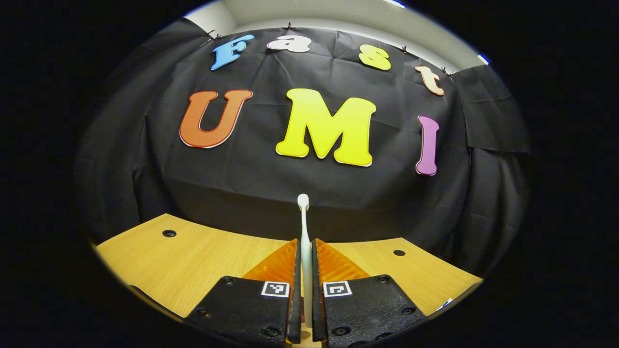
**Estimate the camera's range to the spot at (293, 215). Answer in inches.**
Roughly 20 inches from the viewpoint.

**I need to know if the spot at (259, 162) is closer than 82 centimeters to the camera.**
Yes

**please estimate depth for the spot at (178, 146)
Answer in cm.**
43 centimeters.

